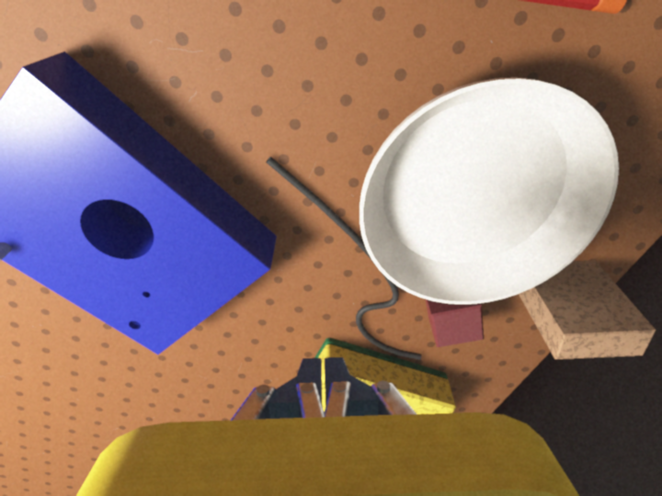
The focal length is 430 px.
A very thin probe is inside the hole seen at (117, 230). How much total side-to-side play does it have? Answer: ~3.8 cm
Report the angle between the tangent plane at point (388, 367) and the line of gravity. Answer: ~1 deg
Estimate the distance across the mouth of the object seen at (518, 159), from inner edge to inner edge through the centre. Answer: ~13.0 cm
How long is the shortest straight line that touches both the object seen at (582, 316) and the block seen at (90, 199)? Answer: ~16.2 cm
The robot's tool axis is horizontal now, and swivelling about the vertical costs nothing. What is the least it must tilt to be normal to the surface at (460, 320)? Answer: ~90 deg
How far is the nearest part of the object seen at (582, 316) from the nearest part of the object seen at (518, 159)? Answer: ~0.6 cm
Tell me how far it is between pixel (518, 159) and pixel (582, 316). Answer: ~9.6 cm
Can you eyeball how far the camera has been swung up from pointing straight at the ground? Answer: ~34 deg
